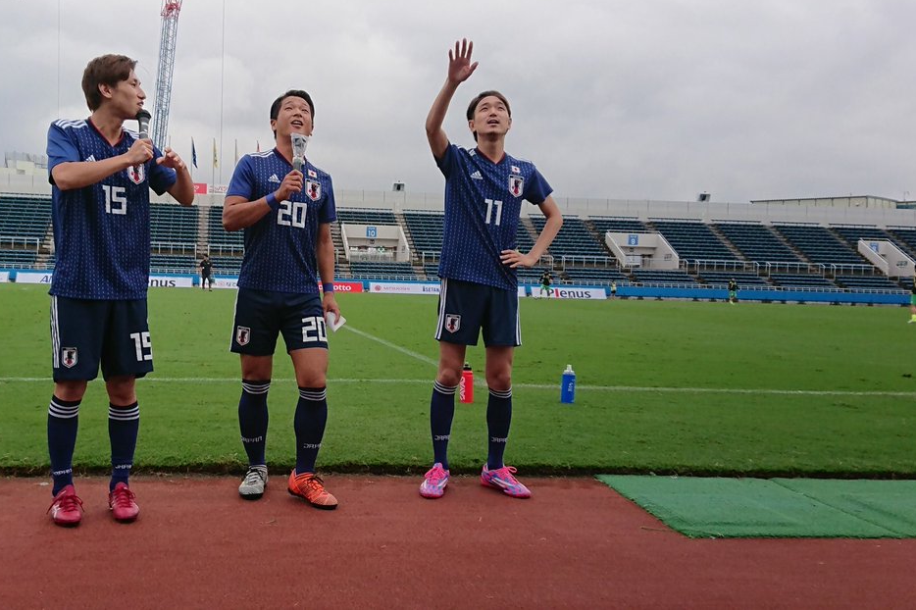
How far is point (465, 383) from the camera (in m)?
7.062
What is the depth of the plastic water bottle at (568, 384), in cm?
717.2
